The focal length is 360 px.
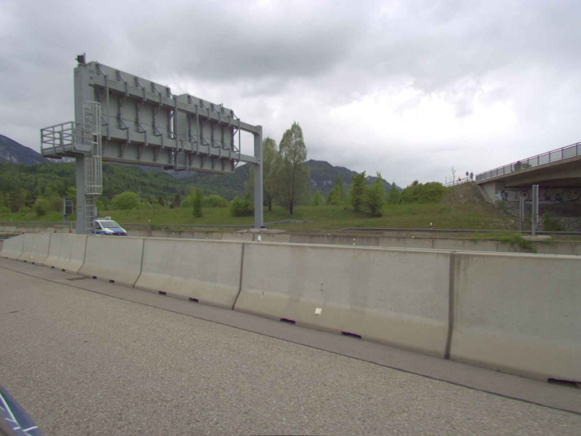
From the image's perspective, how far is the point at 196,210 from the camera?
67304mm

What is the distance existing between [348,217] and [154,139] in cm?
3928

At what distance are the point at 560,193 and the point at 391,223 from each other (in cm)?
2709

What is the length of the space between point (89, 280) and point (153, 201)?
70380 millimetres

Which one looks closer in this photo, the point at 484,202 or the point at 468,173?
the point at 484,202

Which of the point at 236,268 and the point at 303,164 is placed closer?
the point at 236,268

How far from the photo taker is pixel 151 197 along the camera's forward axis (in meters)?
75.7

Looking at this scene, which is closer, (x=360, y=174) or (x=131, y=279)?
(x=131, y=279)

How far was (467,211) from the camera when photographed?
181ft

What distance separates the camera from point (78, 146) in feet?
54.5

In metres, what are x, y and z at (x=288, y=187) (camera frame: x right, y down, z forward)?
(-0.39, -4.62, 56.87)

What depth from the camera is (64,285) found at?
8976 millimetres

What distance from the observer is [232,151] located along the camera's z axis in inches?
1121

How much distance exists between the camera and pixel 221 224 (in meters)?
59.4

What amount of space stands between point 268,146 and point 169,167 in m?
43.0

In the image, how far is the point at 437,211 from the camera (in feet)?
187

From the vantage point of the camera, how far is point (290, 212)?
60253 millimetres

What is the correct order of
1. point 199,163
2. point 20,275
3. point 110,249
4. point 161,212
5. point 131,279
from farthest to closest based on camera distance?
point 161,212 → point 199,163 → point 20,275 → point 110,249 → point 131,279

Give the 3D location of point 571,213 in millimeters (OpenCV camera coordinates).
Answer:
(37482, -613, 48685)

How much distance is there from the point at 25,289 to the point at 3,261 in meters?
9.51

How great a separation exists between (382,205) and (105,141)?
42733mm

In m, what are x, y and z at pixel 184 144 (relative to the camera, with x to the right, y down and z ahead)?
(-6.87, -4.61, 23.46)

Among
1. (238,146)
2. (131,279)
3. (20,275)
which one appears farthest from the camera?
(238,146)
